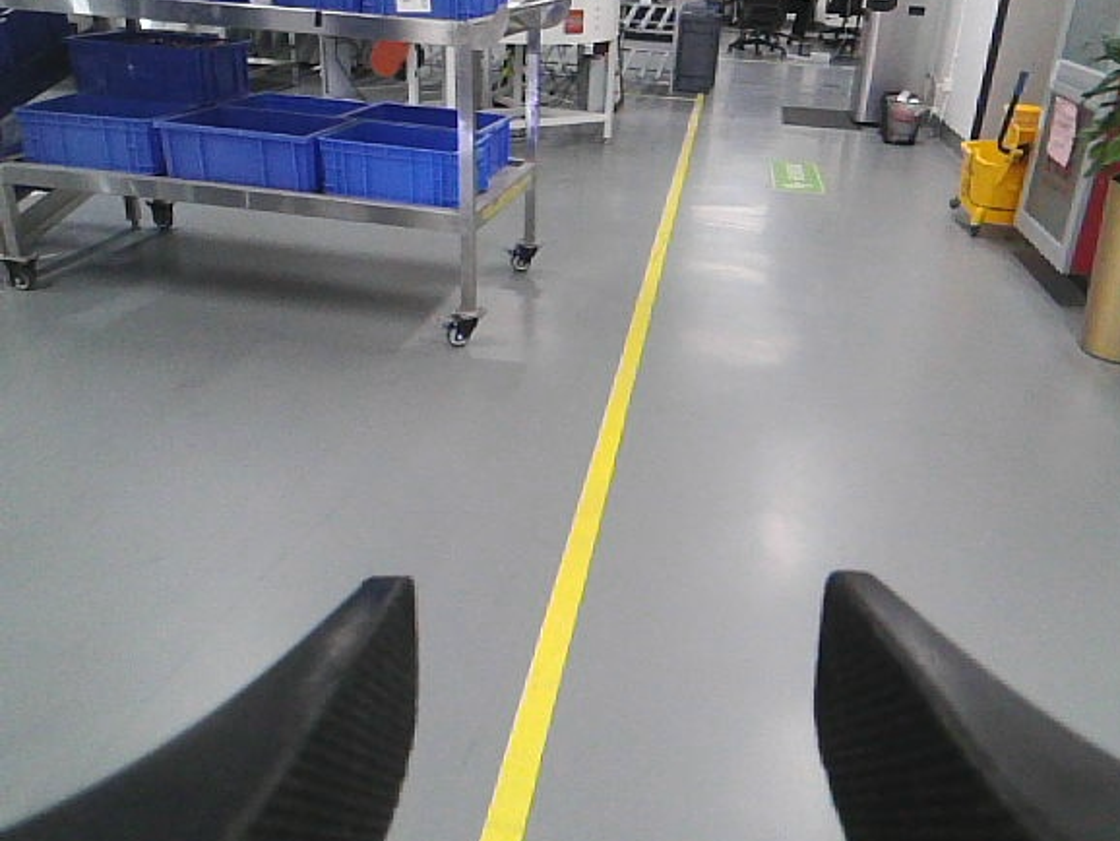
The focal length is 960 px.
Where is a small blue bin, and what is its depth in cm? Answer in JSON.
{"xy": [221, 144], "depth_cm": 274.0}
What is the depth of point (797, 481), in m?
2.281
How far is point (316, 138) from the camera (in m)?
2.720
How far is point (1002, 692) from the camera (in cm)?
8.8
